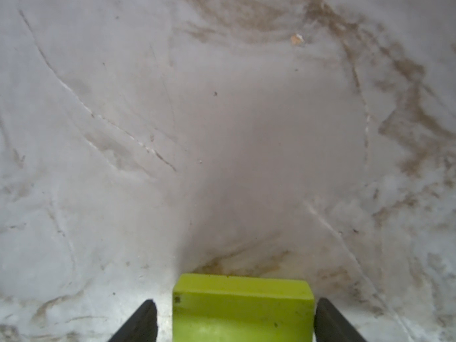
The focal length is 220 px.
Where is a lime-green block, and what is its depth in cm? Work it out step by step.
Pixel: (240, 319)
Edges: (172, 316), (312, 325)
Size in the image = √((312 − 172)² + (325 − 316)²) = 140 px
Real size ≈ 5.7 cm
Depth = focal length × real size / size in the image = 220 × 5.7 / 140 = 9.0 cm
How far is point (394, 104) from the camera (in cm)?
9.7
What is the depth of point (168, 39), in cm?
10.1
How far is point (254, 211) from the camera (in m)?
0.105
